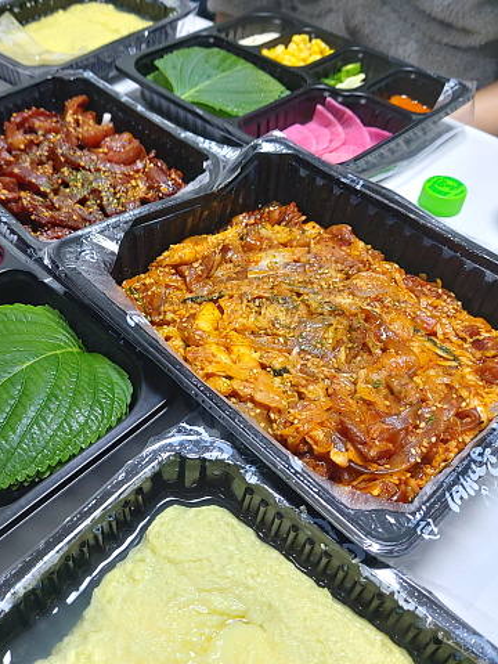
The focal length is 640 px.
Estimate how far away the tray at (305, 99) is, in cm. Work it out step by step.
Edge pixels: (122, 59), (444, 133)
Physical span: about 29.2 cm
Apparent span = sqrt((444 - 122)^2 + (133 - 59)^2) = 330 px
Distance from the camera = focal length * physical span / apparent span = 640 * 29.2 / 330 = 56.6 cm
